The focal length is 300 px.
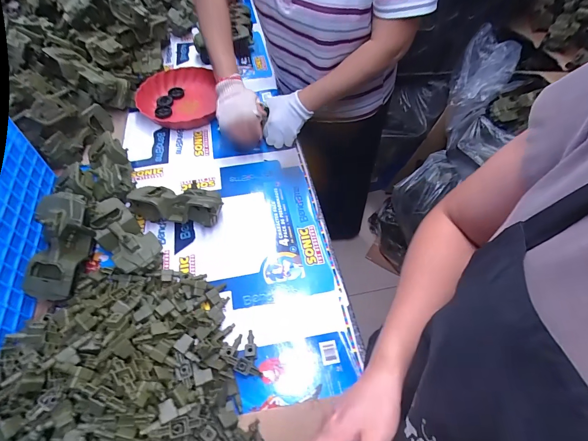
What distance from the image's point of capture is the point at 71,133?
0.69m

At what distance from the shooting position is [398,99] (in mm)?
1224

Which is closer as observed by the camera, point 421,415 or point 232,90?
point 421,415

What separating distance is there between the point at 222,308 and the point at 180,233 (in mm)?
191

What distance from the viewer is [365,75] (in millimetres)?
630

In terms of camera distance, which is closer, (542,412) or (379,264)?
(542,412)

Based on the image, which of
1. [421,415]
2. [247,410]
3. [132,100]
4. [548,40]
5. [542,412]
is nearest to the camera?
[542,412]

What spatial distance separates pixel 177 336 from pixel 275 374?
0.16m

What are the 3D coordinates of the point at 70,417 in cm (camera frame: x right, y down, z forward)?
(-28.1, 24.8, 38.2)

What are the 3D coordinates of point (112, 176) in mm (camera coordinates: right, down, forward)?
(-369, -90, 620)

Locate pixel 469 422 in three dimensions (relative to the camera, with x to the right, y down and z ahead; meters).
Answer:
(0.111, 0.127, 0.192)

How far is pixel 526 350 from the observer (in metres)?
0.16

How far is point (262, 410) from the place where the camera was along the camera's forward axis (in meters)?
0.45

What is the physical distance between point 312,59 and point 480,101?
2.712ft

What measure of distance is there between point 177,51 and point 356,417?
3.916 feet

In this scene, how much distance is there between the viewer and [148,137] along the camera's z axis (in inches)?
31.24

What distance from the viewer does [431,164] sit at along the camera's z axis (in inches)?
41.47

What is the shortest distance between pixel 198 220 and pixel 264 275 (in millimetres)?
172

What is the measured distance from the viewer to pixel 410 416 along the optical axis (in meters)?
0.26

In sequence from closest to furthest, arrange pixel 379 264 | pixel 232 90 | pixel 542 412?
1. pixel 542 412
2. pixel 232 90
3. pixel 379 264

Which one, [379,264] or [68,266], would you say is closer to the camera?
[68,266]

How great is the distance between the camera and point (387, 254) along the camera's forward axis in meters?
1.33

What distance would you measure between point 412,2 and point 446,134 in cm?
85.0
